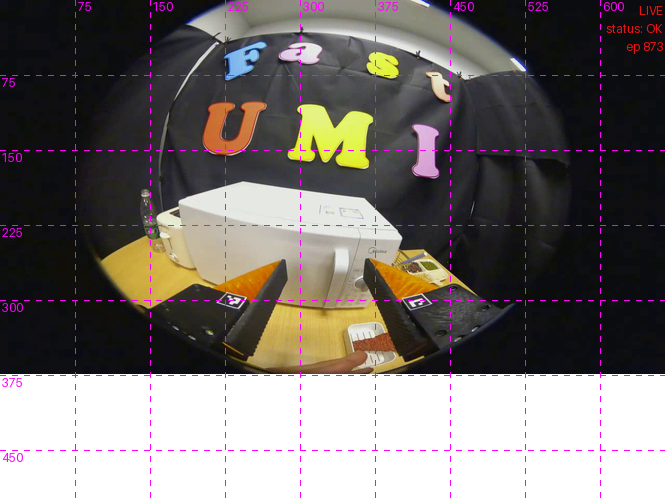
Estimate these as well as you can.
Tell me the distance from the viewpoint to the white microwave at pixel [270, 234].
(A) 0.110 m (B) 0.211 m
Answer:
B
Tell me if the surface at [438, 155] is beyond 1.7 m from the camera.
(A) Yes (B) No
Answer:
B
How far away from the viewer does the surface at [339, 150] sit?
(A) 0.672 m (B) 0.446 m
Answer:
A
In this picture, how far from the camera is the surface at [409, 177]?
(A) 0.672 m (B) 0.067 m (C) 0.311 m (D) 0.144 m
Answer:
A
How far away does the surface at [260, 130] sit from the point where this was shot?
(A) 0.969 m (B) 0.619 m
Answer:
B
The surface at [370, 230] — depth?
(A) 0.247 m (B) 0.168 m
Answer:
A
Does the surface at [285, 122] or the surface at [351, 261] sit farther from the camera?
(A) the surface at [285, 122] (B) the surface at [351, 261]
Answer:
A
